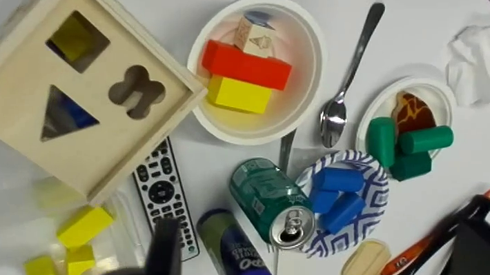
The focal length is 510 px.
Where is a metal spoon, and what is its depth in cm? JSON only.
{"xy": [333, 118], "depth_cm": 60.4}
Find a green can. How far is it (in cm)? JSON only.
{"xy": [267, 195], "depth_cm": 53.8}
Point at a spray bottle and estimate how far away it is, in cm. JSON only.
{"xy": [234, 261], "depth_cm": 53.5}
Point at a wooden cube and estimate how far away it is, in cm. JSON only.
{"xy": [85, 88], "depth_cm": 38.4}
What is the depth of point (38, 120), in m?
0.382
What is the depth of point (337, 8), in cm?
57.4
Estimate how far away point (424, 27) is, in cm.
61.8
